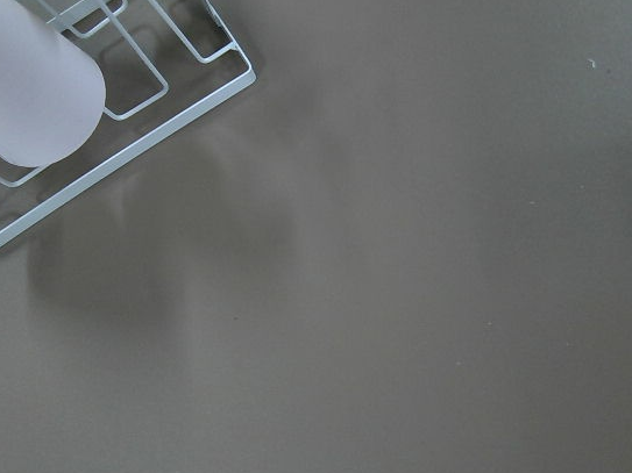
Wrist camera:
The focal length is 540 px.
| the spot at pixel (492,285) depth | 13.2 inches |
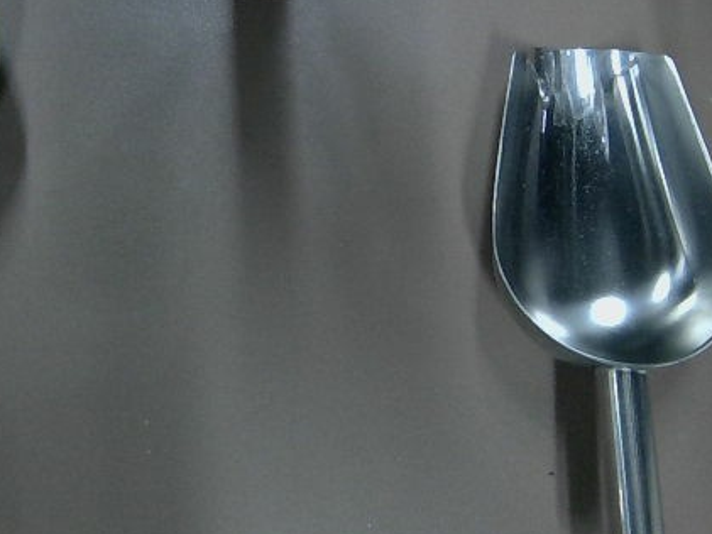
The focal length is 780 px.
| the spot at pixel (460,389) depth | 13.4 inches |
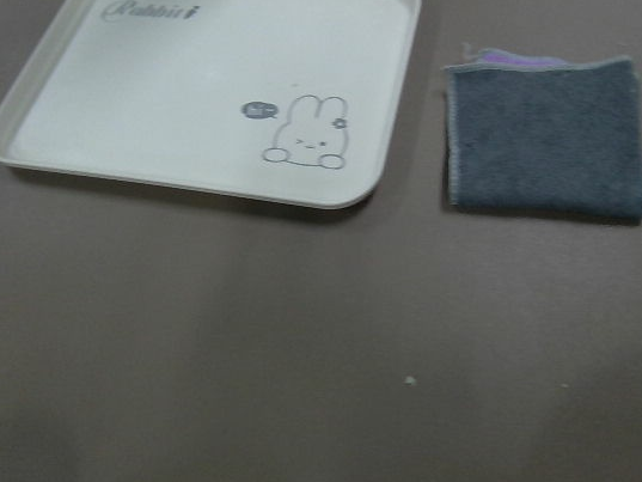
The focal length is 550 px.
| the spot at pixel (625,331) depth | 12.1 inches |
